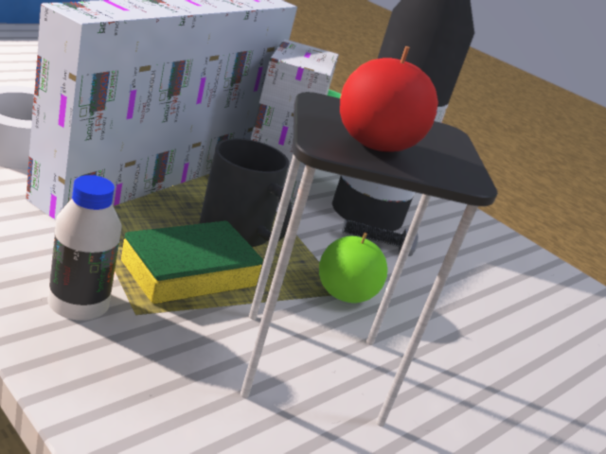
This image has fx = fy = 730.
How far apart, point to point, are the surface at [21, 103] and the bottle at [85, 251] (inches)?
13.7 inches
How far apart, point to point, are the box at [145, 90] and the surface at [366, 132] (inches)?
12.4 inches
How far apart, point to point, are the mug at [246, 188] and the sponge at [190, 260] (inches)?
4.1 inches
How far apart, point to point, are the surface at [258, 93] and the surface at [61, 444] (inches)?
19.9 inches
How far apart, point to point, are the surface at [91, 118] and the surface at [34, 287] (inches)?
6.4 inches
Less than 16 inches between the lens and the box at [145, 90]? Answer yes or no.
no
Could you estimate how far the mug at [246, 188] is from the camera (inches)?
27.4 inches
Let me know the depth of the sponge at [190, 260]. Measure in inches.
24.8 inches
